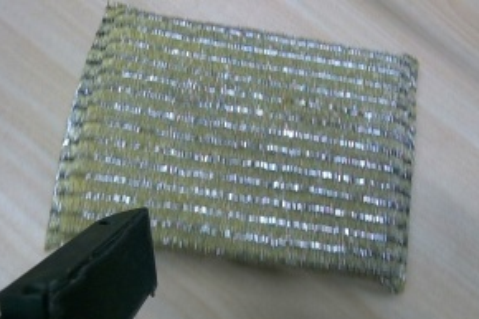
At full length, the striped gold-and-silver cloth measures close to 13.3cm.
The depth of the striped gold-and-silver cloth is 13.8cm.
